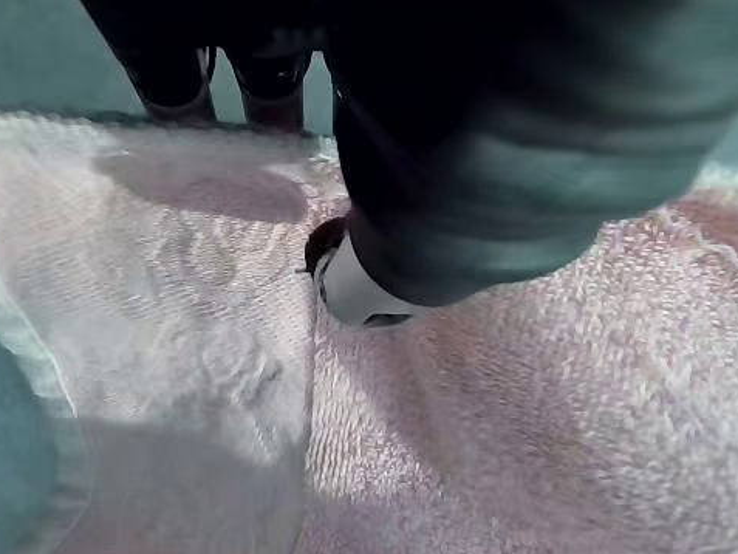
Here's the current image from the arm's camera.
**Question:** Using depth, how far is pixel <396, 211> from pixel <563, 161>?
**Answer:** 2.2 cm

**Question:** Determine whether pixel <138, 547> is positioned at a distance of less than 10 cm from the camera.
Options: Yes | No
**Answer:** No

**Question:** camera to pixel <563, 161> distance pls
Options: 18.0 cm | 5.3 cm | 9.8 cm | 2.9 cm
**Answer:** 5.3 cm

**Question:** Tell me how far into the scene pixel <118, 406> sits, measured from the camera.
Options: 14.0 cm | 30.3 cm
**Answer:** 14.0 cm

